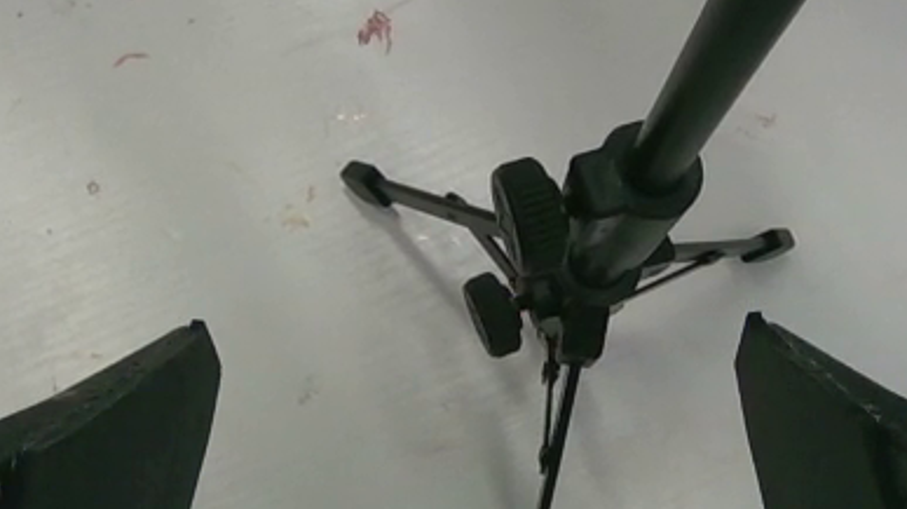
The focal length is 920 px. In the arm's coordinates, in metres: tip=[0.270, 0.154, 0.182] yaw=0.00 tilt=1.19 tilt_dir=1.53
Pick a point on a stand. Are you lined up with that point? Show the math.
Stand: pixel (577, 247)
Where the gripper would land if lowered vertically: (451, 442)
Error right in the image: about 0.022 m
Error up in the image: about 0.026 m
Image right, in the arm's axes = (cos(yaw), sin(yaw)) = (cos(0.00), sin(0.00)) = (1.000, 0.000)
Image up, in the arm's axes = (-sin(yaw), cos(yaw)) = (0.000, 1.000)
Move = error right * image right + error up * image up = 0.022 * (1.000, 0.000) + 0.026 * (0.000, 1.000) = (0.022, 0.026) m
New position = tip + move = (0.270, 0.154) + (0.022, 0.026) = (0.292, 0.180) m
Distance to move = sqrt(0.022^2 + 0.026^2) = 0.034 m
Lined up (within 0.02 m)? 0.034 >= 0.02, so no
